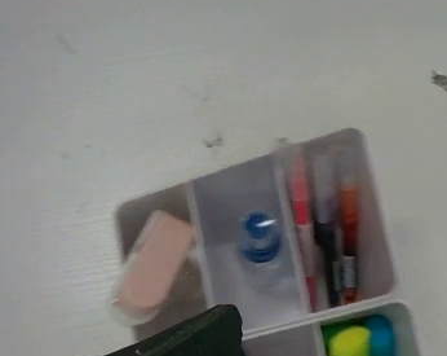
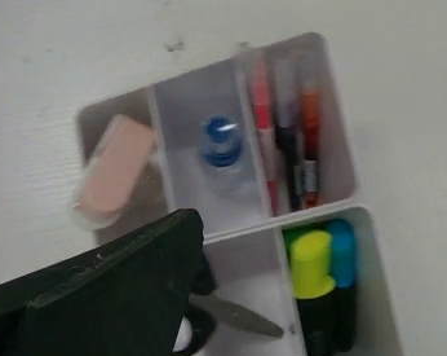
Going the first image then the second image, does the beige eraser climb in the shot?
Yes.
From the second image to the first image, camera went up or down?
Up.
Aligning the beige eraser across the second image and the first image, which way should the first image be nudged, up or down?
Up.
